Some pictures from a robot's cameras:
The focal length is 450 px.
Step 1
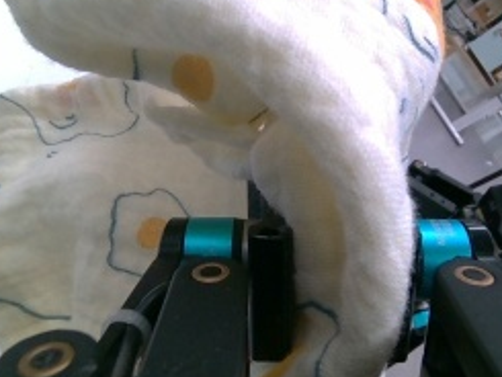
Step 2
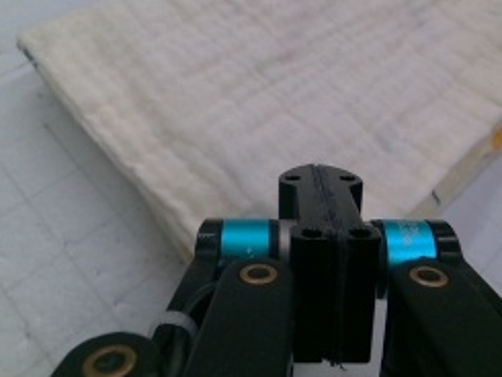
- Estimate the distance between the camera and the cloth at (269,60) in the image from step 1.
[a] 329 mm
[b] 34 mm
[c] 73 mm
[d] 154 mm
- c
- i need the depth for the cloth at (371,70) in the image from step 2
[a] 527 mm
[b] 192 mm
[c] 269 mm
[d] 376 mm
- b
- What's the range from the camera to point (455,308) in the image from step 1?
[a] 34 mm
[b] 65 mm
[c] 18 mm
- b
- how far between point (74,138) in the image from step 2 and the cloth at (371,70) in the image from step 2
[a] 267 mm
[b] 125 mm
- b
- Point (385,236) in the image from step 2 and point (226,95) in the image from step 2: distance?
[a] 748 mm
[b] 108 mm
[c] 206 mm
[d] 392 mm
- b
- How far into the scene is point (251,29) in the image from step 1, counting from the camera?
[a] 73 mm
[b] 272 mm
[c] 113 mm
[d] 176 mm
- a
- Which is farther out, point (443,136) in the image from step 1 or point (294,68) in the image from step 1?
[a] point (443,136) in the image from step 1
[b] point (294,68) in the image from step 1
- a
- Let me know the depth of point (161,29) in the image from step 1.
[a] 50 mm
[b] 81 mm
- b
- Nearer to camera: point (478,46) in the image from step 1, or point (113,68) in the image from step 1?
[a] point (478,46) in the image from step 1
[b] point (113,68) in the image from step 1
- b
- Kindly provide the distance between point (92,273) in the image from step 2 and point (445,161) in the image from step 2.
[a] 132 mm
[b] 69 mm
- a
